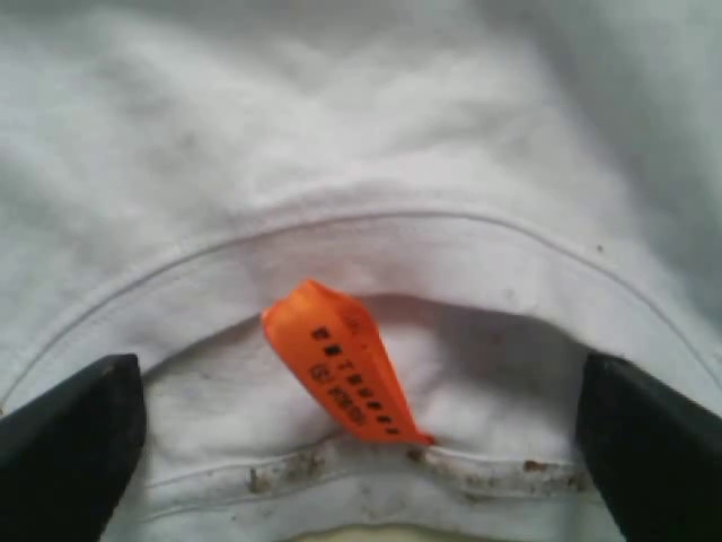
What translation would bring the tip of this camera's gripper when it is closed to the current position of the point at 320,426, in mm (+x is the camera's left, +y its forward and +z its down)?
(10, 0, 7)

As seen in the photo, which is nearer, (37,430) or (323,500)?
(37,430)

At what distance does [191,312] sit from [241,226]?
0.021 m

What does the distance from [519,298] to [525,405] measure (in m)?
0.027

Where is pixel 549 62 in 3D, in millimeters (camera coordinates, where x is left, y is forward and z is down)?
(-39, 115, -37)

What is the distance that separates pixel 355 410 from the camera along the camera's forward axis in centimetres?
10.2

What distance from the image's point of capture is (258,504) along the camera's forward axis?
123 millimetres

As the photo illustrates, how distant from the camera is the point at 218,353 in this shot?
0.122 metres

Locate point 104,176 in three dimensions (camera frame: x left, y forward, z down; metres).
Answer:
(0.053, 0.116, -0.014)

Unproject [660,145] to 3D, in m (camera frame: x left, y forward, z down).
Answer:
(-0.062, 0.115, -0.021)

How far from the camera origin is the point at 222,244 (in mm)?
116

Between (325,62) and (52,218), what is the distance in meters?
0.065

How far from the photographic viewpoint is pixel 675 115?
0.368 ft

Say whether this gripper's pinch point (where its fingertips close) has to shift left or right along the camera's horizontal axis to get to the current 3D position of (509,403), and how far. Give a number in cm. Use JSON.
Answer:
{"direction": "right", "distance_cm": 3.1}

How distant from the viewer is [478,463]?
11.7cm

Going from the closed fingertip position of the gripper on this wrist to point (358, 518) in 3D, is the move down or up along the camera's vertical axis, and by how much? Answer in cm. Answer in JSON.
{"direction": "down", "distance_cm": 2.9}

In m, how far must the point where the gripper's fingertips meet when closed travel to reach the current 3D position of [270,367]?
0.022

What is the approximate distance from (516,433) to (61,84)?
0.389 feet

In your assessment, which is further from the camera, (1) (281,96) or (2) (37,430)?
(1) (281,96)

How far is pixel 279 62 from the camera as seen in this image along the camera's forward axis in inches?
4.49

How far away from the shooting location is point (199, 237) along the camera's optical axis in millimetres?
117

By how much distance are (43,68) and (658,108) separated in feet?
0.403

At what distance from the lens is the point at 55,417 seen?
3.48 inches

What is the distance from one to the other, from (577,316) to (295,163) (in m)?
0.066

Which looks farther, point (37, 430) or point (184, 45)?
point (184, 45)
